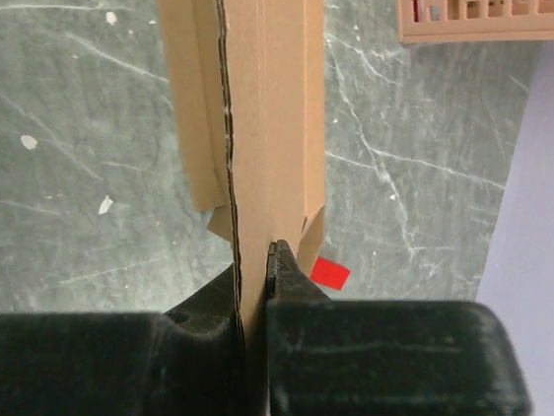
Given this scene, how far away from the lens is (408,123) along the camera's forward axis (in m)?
0.457

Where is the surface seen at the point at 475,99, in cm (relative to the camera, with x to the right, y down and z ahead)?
(26.5, -14.5, 50.4)

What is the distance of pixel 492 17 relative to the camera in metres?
0.316

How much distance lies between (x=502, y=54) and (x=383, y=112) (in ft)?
0.706

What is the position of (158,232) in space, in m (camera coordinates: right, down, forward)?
(-0.106, 0.021, 0.349)

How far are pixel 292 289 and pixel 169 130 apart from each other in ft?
0.858

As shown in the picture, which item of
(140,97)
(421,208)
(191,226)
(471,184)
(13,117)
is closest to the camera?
(13,117)

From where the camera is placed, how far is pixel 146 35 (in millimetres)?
291

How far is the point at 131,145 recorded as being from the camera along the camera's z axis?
313 millimetres

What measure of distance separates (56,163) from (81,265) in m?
0.088

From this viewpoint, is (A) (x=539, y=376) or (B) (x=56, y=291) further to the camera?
(A) (x=539, y=376)

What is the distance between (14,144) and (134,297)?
16.2 cm

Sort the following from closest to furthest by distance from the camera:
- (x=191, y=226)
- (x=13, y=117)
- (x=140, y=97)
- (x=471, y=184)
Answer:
(x=13, y=117)
(x=140, y=97)
(x=191, y=226)
(x=471, y=184)

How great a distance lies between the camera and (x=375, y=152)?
0.445m

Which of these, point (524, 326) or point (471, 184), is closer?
point (471, 184)

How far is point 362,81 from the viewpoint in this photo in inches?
15.87

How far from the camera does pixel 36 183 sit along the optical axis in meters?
0.289

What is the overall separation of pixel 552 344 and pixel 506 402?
2.378 feet

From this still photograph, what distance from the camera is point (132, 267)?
13.69 inches

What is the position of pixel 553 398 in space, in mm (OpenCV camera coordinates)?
(432, 298, 598)

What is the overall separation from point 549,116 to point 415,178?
0.252 metres

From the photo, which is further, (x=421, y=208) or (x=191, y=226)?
(x=421, y=208)

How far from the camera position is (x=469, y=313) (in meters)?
0.035
